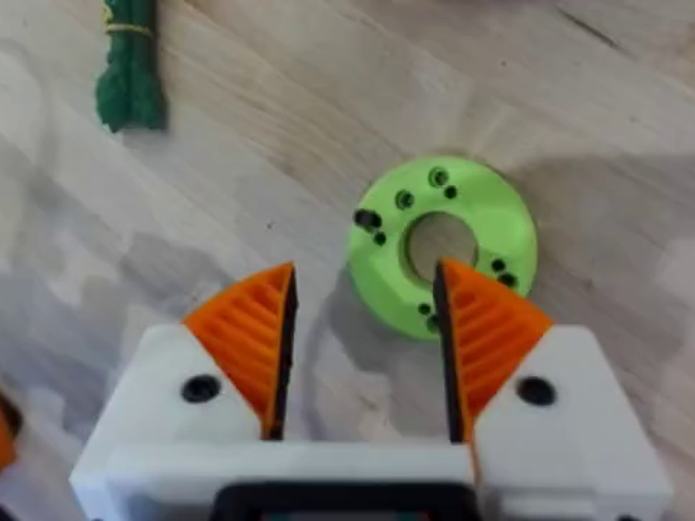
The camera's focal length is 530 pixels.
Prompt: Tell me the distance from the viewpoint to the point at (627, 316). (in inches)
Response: The point at (627, 316) sits about 9.7 in away.

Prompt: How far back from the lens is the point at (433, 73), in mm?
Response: Maybe 260 mm.

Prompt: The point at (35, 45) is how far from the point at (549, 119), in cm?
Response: ~30.8 cm

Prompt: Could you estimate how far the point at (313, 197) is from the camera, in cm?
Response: It's roughly 28.5 cm from the lens.

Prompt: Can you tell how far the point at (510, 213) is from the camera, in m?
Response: I'd estimate 0.237 m.

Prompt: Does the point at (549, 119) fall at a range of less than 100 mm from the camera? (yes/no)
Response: No.

